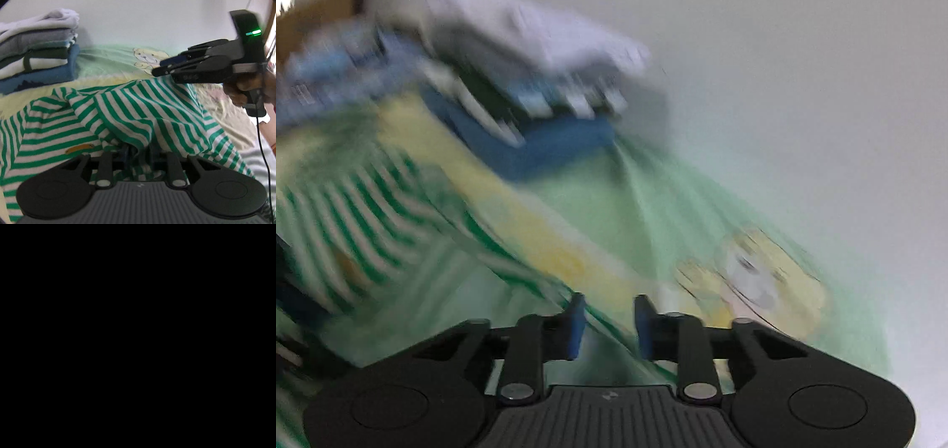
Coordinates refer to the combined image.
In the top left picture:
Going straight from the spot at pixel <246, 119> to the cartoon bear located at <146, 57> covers 37.9 cm.
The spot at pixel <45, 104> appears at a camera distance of 17.7 cm.
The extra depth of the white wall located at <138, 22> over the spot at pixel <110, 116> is 26.0 cm.
